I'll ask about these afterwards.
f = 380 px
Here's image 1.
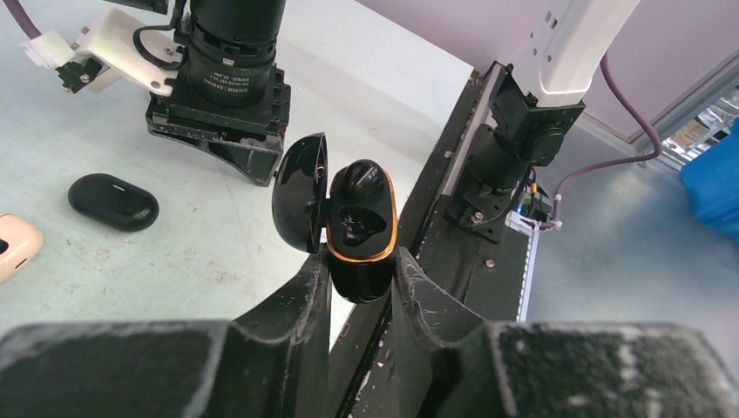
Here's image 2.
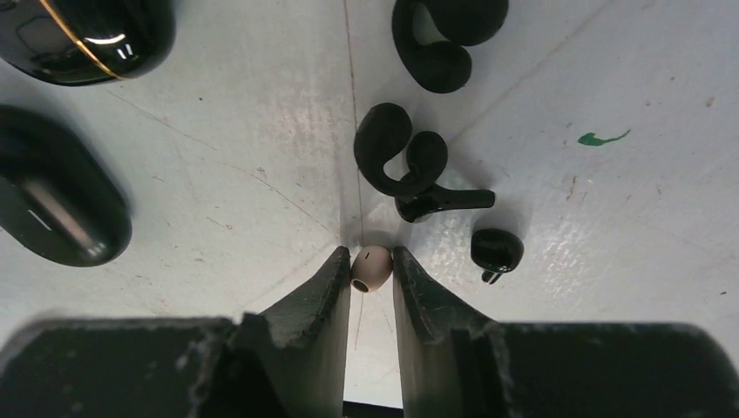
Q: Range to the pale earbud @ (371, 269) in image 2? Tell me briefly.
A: Looks like 140 mm.
